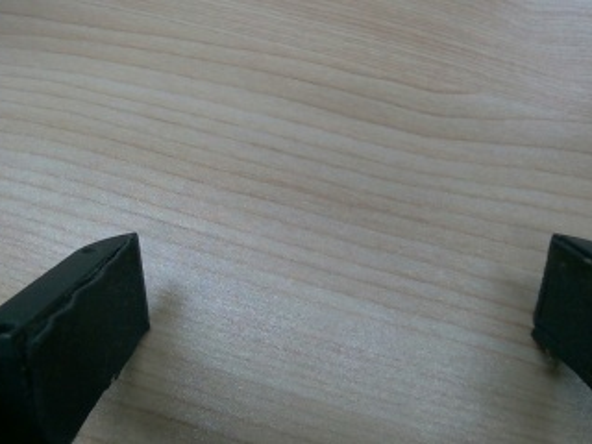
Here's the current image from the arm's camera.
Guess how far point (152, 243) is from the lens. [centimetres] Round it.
about 11 cm

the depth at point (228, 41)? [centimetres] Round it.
about 14 cm

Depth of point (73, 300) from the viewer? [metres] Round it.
about 0.06 m

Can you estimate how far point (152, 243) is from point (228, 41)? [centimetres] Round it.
about 8 cm

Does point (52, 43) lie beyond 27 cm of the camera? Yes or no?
no

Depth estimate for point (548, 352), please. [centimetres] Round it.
about 9 cm

